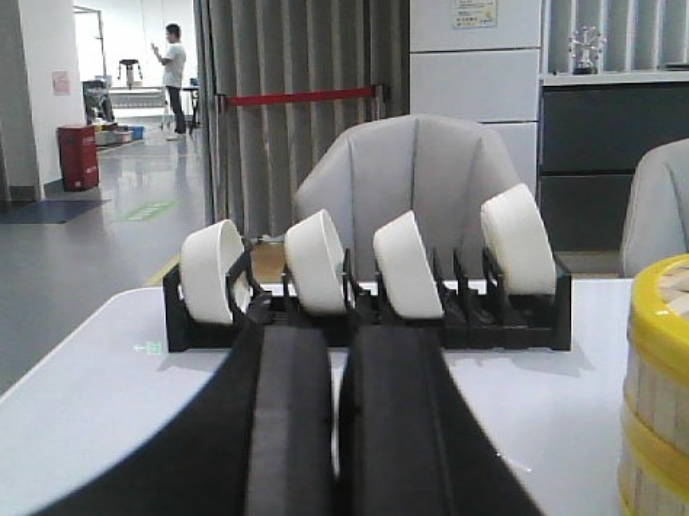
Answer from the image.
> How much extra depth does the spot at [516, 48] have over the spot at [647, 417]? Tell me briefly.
My estimate is 105.2 inches.
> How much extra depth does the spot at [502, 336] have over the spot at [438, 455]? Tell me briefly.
My estimate is 24.4 inches.
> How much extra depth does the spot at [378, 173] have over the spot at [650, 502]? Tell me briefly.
My estimate is 45.5 inches.
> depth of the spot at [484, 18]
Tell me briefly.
Close to 120.7 inches.
